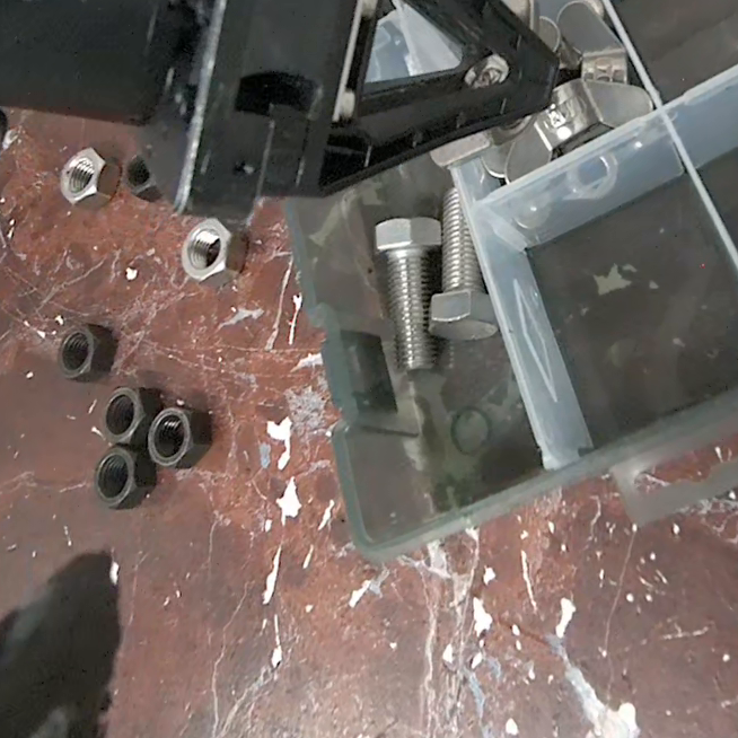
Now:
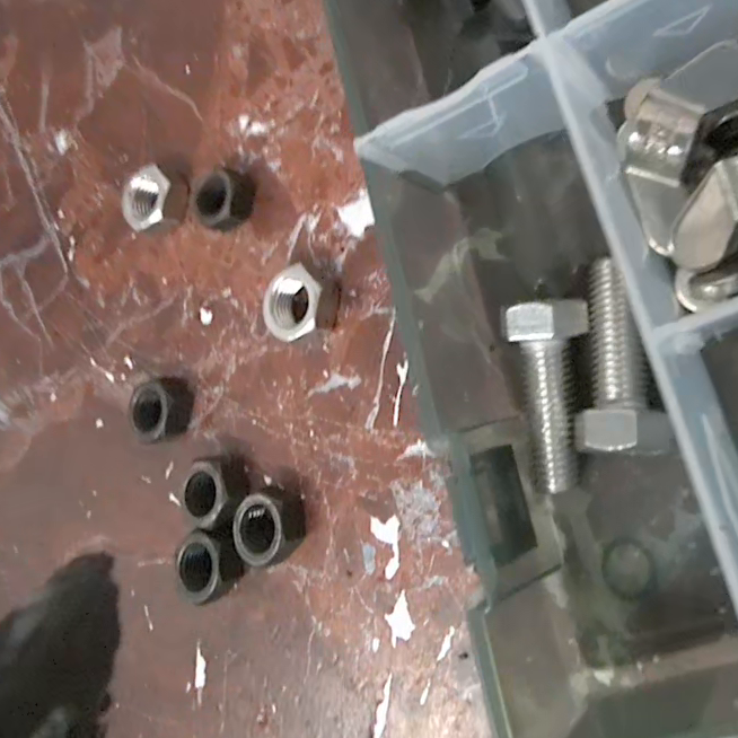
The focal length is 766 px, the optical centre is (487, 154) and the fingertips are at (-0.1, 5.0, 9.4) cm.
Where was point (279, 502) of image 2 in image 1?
[189, 413]
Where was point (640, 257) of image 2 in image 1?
[477, 181]
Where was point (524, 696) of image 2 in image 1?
[377, 505]
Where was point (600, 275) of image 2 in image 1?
[450, 200]
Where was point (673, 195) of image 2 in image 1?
[500, 129]
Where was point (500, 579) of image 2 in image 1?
[361, 417]
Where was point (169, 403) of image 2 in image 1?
[95, 343]
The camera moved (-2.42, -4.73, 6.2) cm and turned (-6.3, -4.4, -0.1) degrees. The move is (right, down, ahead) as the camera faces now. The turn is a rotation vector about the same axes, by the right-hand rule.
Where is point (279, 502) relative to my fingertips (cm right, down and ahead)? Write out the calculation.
In image 1: (189, 413)
Lens distortion: small
With the camera's turn undone = (189, 413) rotated by (6.3, 4.4, 0.1) degrees = (262, 316)
Shift in y = 316 − 502 = -186 px
Pixels from centre = 316 − 154 = 162 px
Depth = (focal length × move down − pixels from centre × move ahead) ÷ shift = (766 × (-4.73) − 162 × 6.2) ÷ (-186) = (-3623.18 − 1004.4) ÷ (-186) = -4627.58 ÷ (-186) = 24.9 cm
Right of the camera ≈ -6.7 cm
Down from the camera ≈ 10.5 cm
From the fingertips = (right, down, depth) − fingertips = (-6.7, 10.5, 24.9) − (-0.1, 5.0, 9.4) = (-6.6, 5.5, 15.5) cm
Would the fingertips close on that exact spot? no
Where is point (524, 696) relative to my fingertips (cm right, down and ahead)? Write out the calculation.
In image 1: (377, 505)
Lens distortion: small
With the camera's turn undone = (377, 505) rotated by (6.3, 4.4, 0.1) degrees = (439, 405)
Shift in y = 405 − 696 = -291 px
Pixels from centre = 405 − 154 = 251 px
Depth = (focal length × move down − pixels from centre × move ahead) ÷ shift = (766 × (-4.73) − 251 × 6.2) ÷ (-291) = (-3623.18 − 1556.2) ÷ (-291) = -5179.38 ÷ (-291) = 17.8 cm
Right of the camera ≈ 0.9 cm
Down from the camera ≈ 11.8 cm
From the fingertips = (right, down, depth) − fingertips = (0.9, 11.8, 17.8) − (-0.1, 5.0, 9.4) = (1.0, 6.8, 8.4) cm
Would the fingertips close on that exact spot? no
